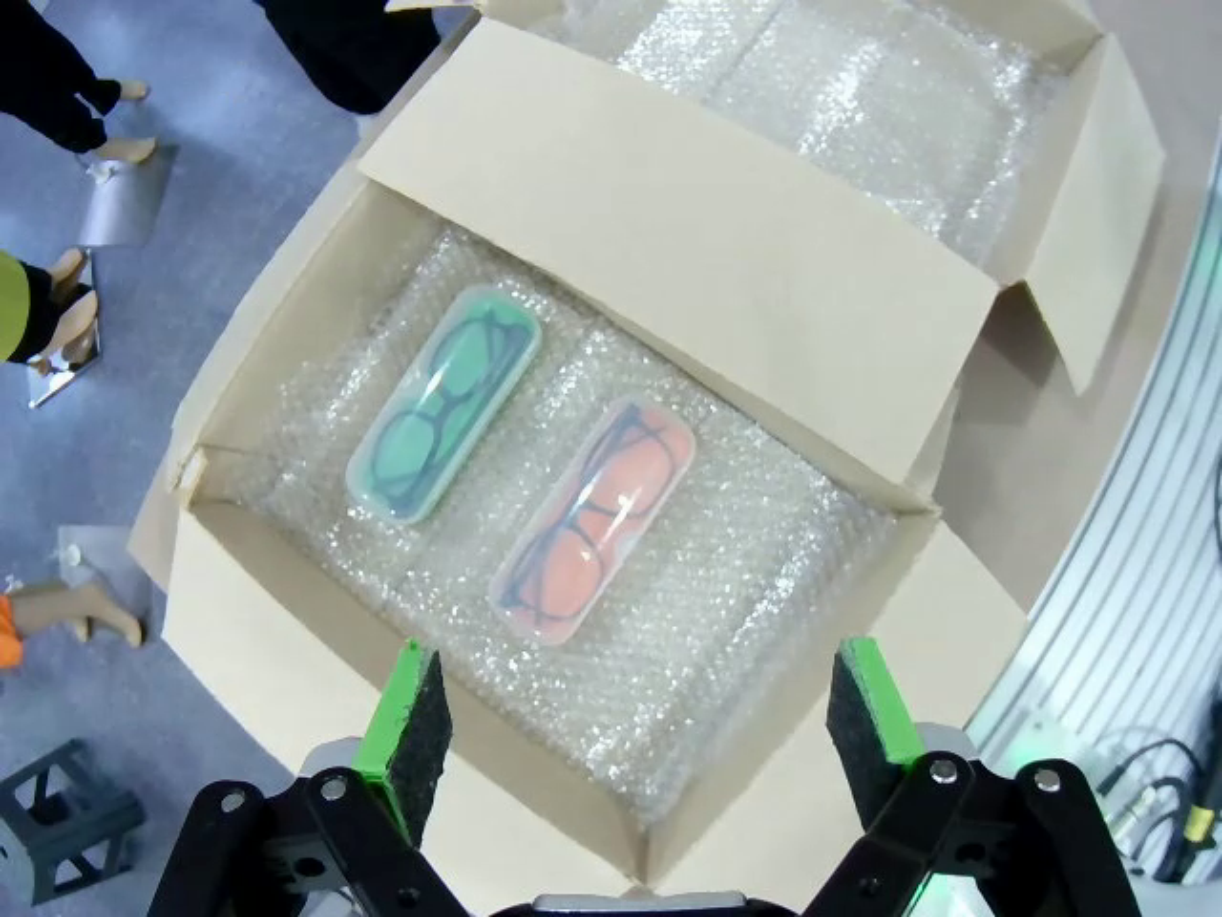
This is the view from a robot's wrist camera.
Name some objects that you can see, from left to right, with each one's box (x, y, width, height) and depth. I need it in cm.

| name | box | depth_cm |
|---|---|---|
| open cardboard box | [134, 2, 1027, 909] | 34.2 |
| clear bubble wrap | [220, 229, 675, 596] | 42.8 |
| green glasses case | [346, 287, 196, 236] | 42.0 |
| open cardboard box | [475, 0, 690, 392] | 34.5 |
| clear bubble wrap | [550, 0, 515, 266] | 42.6 |

